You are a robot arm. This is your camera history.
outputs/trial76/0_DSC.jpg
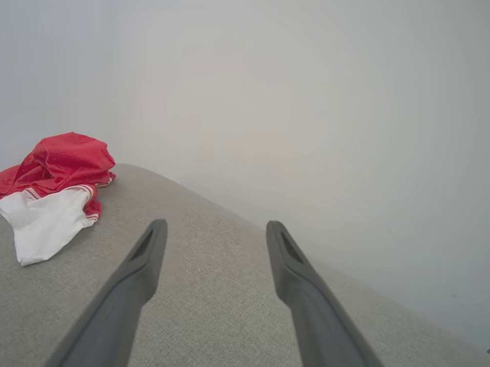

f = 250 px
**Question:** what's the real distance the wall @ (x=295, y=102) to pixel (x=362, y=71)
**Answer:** 13.3 cm.

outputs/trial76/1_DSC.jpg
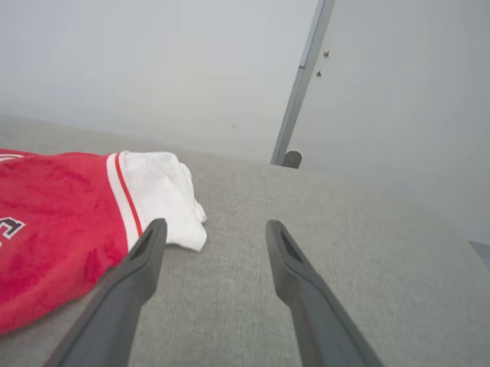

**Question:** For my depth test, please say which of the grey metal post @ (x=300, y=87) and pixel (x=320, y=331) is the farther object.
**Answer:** The grey metal post @ (x=300, y=87).

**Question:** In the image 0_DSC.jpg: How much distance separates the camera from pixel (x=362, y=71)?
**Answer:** 48.9 cm.

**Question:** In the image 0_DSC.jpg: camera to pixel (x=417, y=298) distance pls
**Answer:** 53.9 cm.

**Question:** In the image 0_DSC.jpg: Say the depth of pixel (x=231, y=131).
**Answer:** 65.4 cm.

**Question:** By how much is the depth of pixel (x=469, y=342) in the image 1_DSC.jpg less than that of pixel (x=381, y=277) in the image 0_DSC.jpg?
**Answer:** 34.8 cm.

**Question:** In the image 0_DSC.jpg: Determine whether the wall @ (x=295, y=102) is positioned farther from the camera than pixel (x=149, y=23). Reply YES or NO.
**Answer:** NO.

